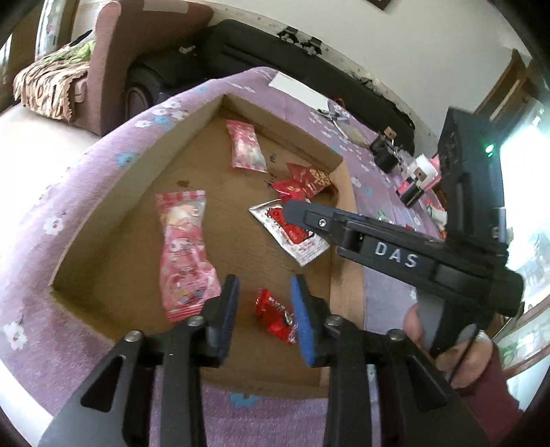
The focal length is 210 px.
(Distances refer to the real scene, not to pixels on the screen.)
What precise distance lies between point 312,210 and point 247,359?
11.2 centimetres

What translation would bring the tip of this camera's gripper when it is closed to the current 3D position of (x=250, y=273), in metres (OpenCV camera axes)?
(-0.011, 0.002, 0.033)

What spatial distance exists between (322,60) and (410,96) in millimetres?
800

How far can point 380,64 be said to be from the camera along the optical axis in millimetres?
1103

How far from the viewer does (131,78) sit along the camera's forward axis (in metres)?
0.82

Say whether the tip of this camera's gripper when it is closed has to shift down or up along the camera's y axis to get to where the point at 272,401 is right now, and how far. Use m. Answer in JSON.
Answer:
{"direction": "down", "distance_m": 0.090}

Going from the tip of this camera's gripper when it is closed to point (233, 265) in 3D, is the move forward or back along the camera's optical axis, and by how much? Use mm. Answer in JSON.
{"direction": "forward", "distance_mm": 30}

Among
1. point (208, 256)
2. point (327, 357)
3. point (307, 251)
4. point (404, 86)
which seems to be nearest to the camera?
point (327, 357)

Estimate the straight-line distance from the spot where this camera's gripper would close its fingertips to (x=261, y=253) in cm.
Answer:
4.9

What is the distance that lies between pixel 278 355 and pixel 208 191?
0.496 feet

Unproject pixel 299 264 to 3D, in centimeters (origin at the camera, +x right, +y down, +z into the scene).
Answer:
(3.1, 3.5, 18.9)

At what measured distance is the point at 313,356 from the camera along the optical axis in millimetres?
63

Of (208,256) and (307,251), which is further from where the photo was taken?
(307,251)

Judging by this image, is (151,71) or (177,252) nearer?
(177,252)

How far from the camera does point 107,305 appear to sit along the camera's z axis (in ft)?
0.33

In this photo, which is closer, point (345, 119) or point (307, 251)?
point (307, 251)

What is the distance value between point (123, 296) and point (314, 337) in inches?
4.63

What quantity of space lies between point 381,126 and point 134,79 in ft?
5.56

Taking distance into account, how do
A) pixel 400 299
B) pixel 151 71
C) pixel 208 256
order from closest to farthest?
1. pixel 208 256
2. pixel 400 299
3. pixel 151 71

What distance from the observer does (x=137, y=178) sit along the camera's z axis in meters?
0.14

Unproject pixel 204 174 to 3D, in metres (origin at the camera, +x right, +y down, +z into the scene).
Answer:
(-0.060, -0.051, 0.198)

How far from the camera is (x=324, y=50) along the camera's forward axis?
115.1 centimetres

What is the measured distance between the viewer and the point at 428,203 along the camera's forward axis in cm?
54.2

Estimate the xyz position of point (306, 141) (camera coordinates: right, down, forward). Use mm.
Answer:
(59, -119, 280)

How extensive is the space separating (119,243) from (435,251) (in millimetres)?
185

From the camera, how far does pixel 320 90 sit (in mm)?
1216

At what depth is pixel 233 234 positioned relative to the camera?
175 mm
